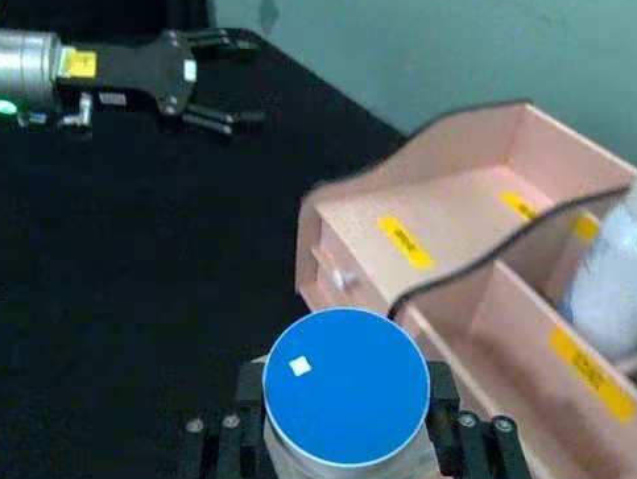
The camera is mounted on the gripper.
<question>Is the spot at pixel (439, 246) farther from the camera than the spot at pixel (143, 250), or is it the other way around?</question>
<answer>the spot at pixel (143, 250)</answer>
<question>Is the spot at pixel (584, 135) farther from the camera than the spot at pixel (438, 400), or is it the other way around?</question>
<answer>the spot at pixel (584, 135)</answer>
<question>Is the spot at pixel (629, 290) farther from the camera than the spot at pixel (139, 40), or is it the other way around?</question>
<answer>the spot at pixel (139, 40)</answer>
